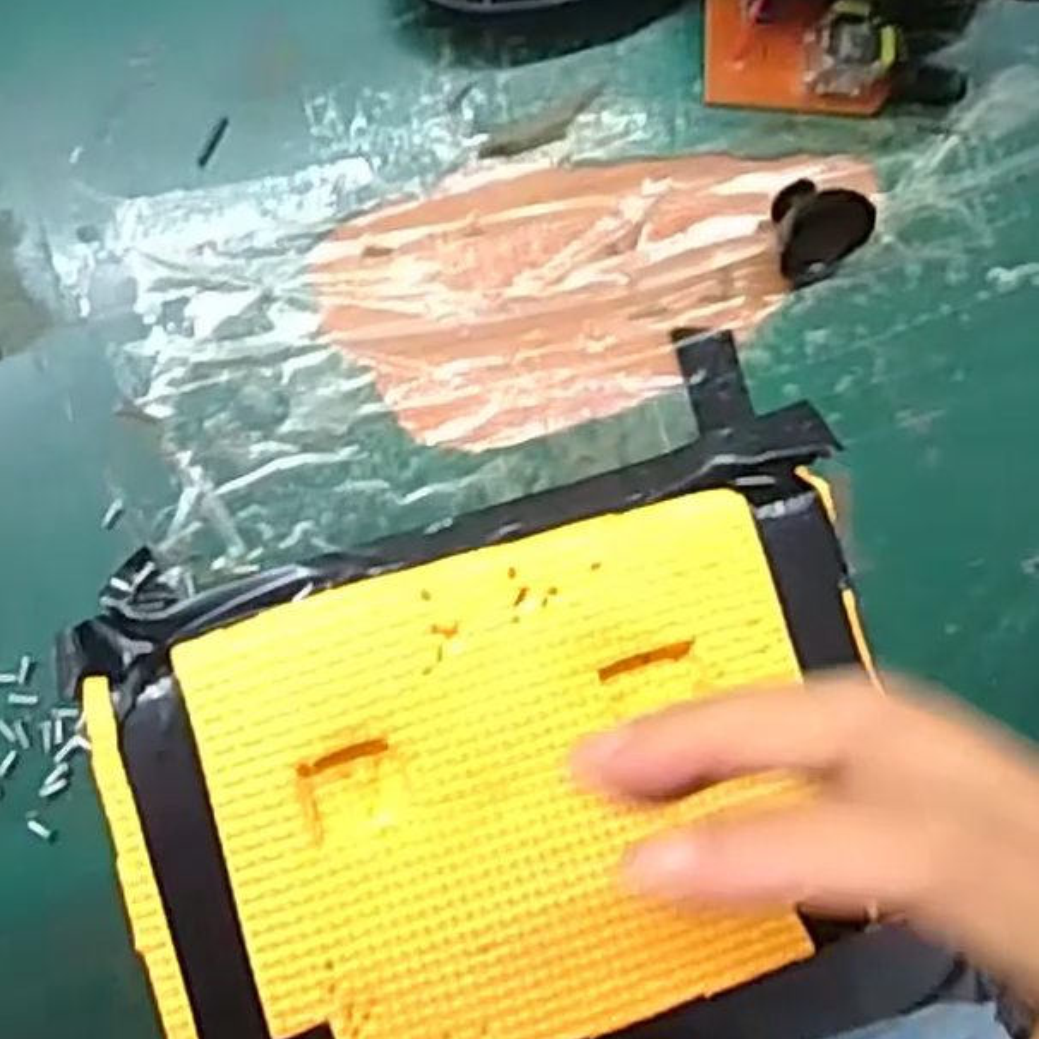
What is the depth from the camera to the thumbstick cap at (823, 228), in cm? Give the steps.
Edges: (798, 179), (798, 290)
True size parallel to the image plane ≈ 2.9 cm
Size in pixels = 290 − 179 = 111 px
Focal length ≈ 1200 px
Depth = focal length × true size / size in pixels = 1200 × 2.9 / 111 = 31.4 cm
